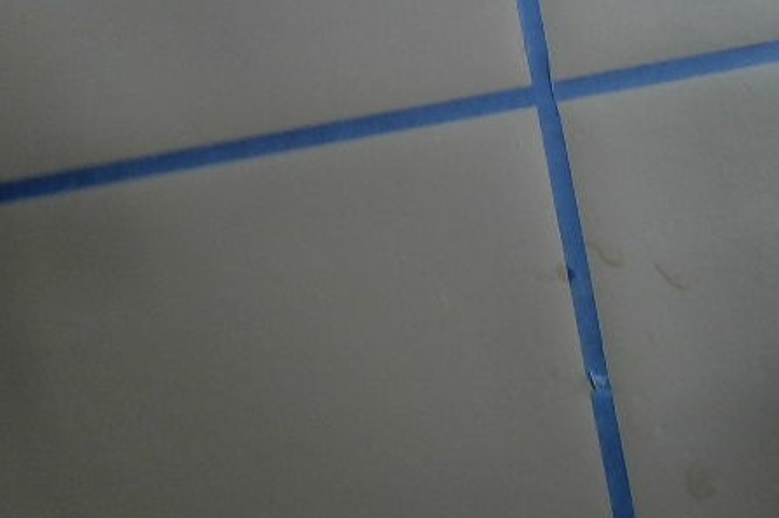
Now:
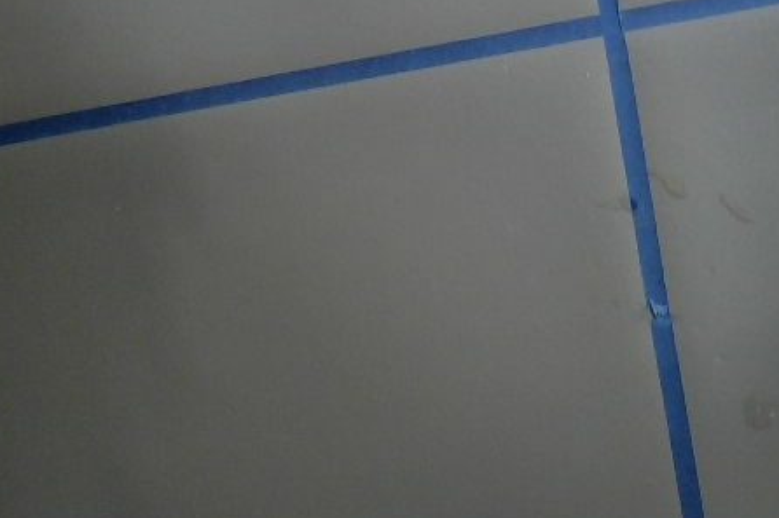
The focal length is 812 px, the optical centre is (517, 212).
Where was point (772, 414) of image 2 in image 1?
[714, 483]
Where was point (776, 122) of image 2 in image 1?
[707, 190]
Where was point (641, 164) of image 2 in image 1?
[577, 234]
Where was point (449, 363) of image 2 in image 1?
[384, 445]
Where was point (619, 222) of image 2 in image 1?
[556, 292]
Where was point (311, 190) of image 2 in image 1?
[235, 267]
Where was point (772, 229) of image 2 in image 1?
[708, 296]
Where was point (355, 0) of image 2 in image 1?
[281, 70]
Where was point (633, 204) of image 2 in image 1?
[570, 274]
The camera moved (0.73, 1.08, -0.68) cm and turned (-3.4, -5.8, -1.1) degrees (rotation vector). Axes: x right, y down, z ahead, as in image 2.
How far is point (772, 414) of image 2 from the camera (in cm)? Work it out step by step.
Match in image 1: (714, 483)
Lens distortion: small
Without the rotation = (714, 483) rotated by (3.4, 5.8, 1.1) degrees = (794, 442)
Disparity in y = 442 − 414 = 28 px
Pixels from centre = 442 − 212 = 230 px
Depth = (focal length × move down − pixels from centre × move ahead) ÷ disparity = (812 × 1.08 − 230 × (-0.68)) ÷ 28 = (876.96 − (-156.4)) ÷ 28 = 1033.36 ÷ 28 = 36.9 cm
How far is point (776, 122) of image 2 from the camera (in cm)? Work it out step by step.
Match in image 1: (707, 190)
Lens distortion: small
Without the rotation = (707, 190) rotated by (3.4, 5.8, 1.1) degrees = (798, 145)
Disparity in y = 145 − 122 = 23 px
Pixels from centre = 145 − 212 = -67 px
Depth = (focal length × move down − pixels from centre × move ahead) ÷ disparity = (812 × 1.08 − (-67) × (-0.68)) ÷ 23 = (876.96 − 45.56) ÷ 23 = 831.4 ÷ 23 = 36.1 cm
